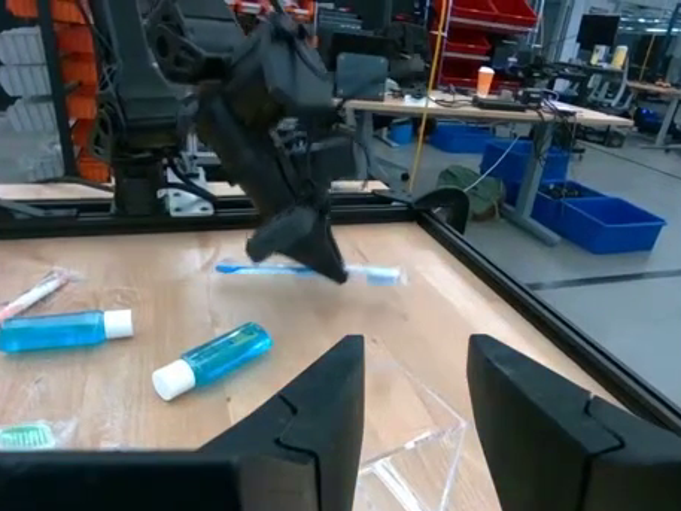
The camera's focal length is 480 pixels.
Hit the white cap at (173, 379) from its right side, as seen in the image: would it move toward the picture's middle?
No.

In a mirrored copy of this image, which would be further right, the green-bristled toothbrush at (27, 437) or the white cap at (173, 379)?
The green-bristled toothbrush.

If the camera rolled a full turn around its lens axis, which side of the image would the green-bristled toothbrush at (27, 437) be on, left or right?
Left.

In a depth map coloured red for near and blue for far, would the white cap at (173, 379) be bluer than the blue-bristled toothbrush at (377, 274)?
No.

Which of the blue-bristled toothbrush at (377, 274) or the white cap at (173, 379) could the wrist camera touch with a longer straight move?
The blue-bristled toothbrush.

